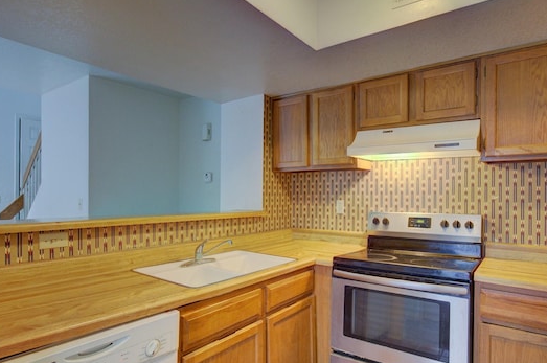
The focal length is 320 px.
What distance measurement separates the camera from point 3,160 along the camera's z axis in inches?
182

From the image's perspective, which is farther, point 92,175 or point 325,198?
point 92,175

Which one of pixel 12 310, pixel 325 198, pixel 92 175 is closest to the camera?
pixel 12 310

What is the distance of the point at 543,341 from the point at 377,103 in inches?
60.6

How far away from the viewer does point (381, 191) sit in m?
2.35

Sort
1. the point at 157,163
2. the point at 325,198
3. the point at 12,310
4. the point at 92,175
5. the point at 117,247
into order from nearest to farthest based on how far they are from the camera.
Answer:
1. the point at 12,310
2. the point at 117,247
3. the point at 325,198
4. the point at 92,175
5. the point at 157,163

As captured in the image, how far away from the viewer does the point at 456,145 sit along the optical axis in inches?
67.3

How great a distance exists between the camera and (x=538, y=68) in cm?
163

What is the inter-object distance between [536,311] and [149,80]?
2517 mm

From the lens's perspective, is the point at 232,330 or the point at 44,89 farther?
the point at 44,89

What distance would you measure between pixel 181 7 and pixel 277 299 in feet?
4.69

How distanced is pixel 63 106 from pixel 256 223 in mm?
2630

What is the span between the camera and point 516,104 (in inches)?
66.0

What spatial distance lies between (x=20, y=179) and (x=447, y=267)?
548cm

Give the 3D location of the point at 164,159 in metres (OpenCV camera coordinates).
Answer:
(-1.30, -0.26, 3.95)

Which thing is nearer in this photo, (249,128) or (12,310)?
(12,310)

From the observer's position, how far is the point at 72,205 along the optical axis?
3379 millimetres

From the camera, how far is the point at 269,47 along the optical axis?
1.74m

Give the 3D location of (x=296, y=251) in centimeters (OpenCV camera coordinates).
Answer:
(16, 49, 221)

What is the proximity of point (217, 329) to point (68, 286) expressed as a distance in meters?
0.62

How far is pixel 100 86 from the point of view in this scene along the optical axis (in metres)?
3.39

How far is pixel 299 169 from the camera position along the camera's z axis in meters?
2.53

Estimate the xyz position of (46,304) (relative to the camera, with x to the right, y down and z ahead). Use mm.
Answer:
(-759, 415, 1099)
